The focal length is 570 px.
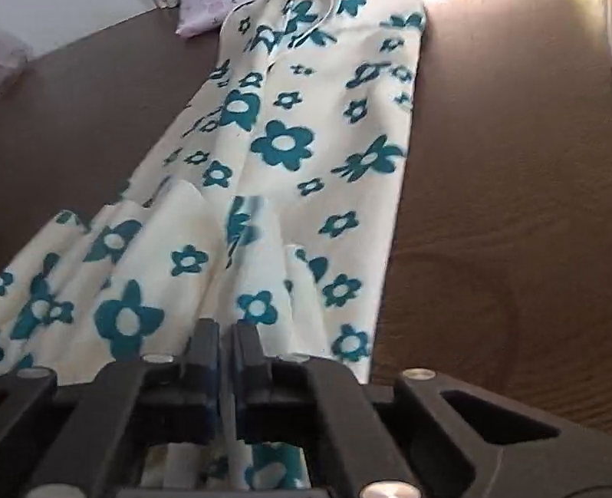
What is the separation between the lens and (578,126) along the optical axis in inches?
9.30

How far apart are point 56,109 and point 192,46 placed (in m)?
0.163

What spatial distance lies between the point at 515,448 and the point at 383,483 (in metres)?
0.019

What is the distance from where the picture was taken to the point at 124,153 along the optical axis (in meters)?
0.388

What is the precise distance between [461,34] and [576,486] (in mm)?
336

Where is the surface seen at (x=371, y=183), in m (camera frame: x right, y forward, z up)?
(0.027, 0.234, 0.026)

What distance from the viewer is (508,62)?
11.78 inches

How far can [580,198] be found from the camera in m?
0.205

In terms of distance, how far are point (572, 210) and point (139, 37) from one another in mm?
595

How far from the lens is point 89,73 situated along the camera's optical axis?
24.08 inches

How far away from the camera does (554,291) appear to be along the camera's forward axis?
179mm

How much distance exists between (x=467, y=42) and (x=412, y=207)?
0.154 metres

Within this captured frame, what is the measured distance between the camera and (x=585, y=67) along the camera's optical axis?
0.876 ft

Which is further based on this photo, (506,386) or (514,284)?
(514,284)

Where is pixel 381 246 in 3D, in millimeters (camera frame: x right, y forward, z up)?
(28, 209, 1)

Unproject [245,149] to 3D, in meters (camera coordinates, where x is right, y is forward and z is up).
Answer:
(-0.027, 0.258, 0.045)

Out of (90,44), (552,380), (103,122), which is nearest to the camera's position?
(552,380)

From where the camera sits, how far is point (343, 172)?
250mm

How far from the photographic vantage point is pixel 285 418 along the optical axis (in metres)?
0.101

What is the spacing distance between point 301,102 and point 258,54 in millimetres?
44

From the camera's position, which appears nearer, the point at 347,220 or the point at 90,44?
the point at 347,220

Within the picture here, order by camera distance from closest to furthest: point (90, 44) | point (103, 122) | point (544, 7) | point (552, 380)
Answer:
point (552, 380) → point (544, 7) → point (103, 122) → point (90, 44)

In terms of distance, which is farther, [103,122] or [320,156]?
[103,122]
